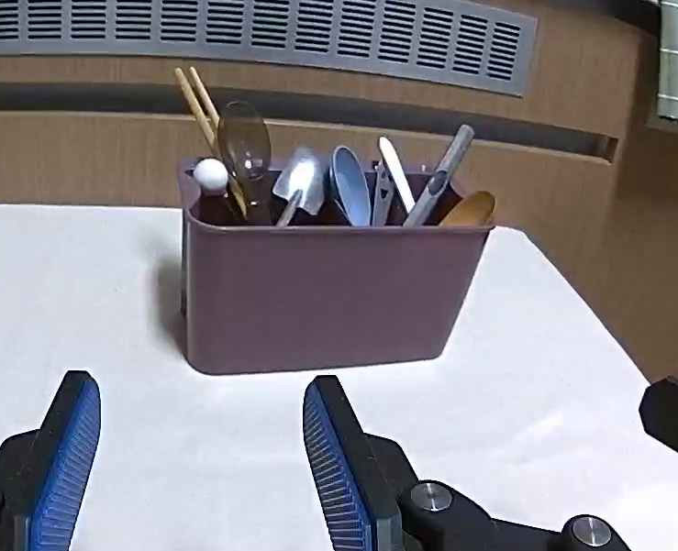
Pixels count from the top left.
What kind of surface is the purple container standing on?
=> It is standing on a table with a plain white surface.
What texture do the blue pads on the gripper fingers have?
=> Fine parallel ridges
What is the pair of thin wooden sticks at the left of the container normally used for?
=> They look like chopsticks, which are used for picking up food.
the depth at the long grey slotted vent grille at pixel (211, 23)? No need to be exact. Answer in a sentence.
=> The picture puts the long grey slotted vent grille at pixel (211, 23) at a depth of 414 mm.
Which one is farther, camera-wise: the small white ball-topped stick at pixel (211, 174) or the white flat-handled utensil at pixel (394, 170)? Answer in a sentence.
=> Of the pair the small white ball-topped stick at pixel (211, 174) and the white flat-handled utensil at pixel (394, 170), the one farther out is the white flat-handled utensil.
